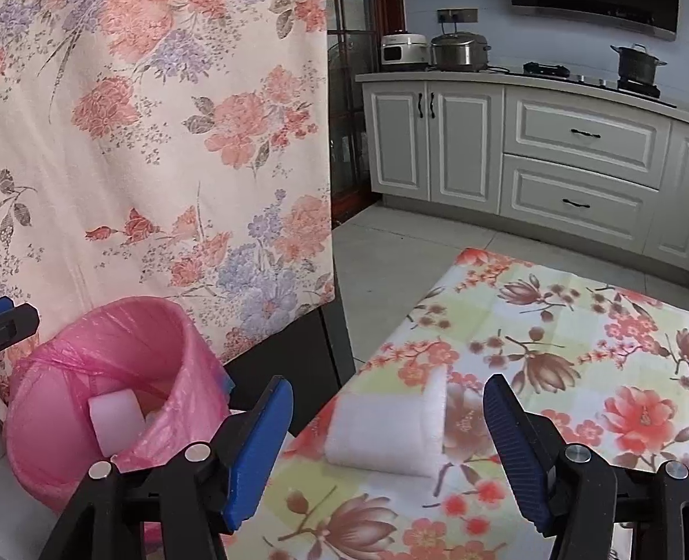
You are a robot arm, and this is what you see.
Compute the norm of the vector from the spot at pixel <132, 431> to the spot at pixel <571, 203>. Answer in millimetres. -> 1673 millimetres
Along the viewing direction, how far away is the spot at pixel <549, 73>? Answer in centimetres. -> 123.7 centimetres
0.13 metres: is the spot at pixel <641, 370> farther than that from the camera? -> yep
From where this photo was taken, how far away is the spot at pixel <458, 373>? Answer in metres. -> 0.296 metres
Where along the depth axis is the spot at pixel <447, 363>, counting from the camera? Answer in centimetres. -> 30.7 centimetres
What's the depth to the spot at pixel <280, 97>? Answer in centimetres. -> 50.5 centimetres
